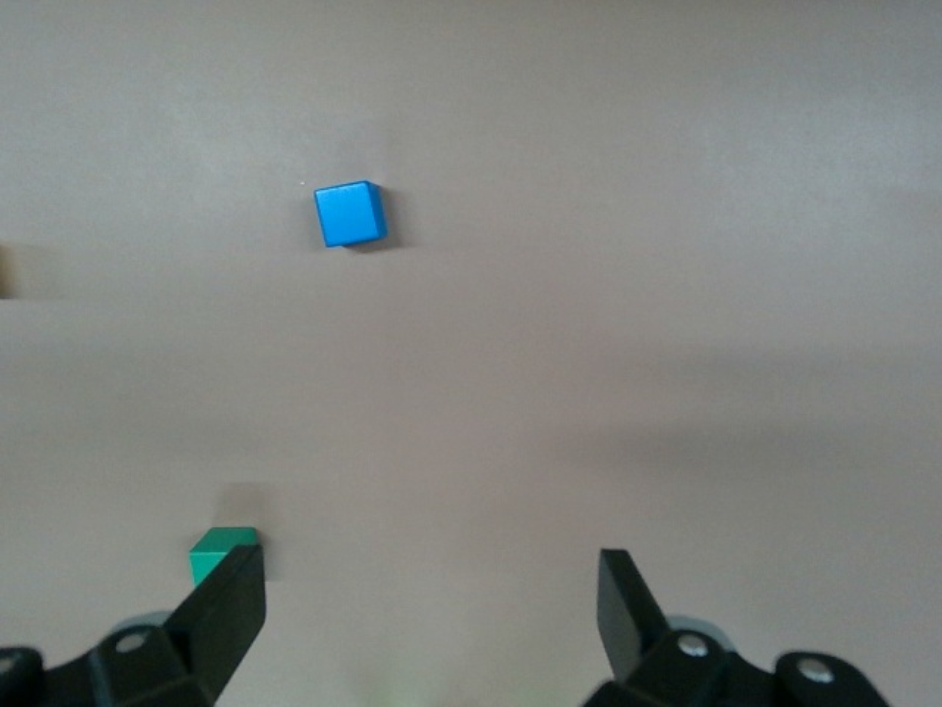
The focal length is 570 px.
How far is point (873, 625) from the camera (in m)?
0.625
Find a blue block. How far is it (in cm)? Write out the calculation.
Pixel: (352, 215)
Edge pixels: (345, 185), (357, 245)
Apparent span = sqrt((357 - 345)^2 + (245 - 185)^2) = 61 px
Physical span ≈ 5.2 cm
Distance from the camera = focal length * physical span / apparent span = 570 * 5.2 / 61 = 48.6 cm
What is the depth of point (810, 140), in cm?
51.5
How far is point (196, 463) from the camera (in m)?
0.601
